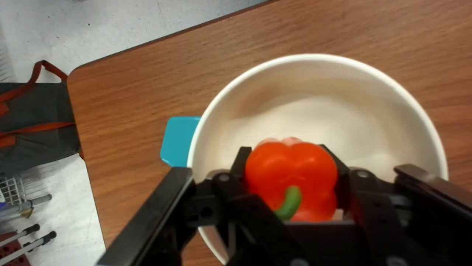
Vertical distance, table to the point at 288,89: 1.7 cm.
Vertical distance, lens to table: 20.1 cm.
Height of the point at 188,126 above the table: 5.3 cm.
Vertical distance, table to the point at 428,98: 0.0 cm.
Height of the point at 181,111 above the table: 0.0 cm.
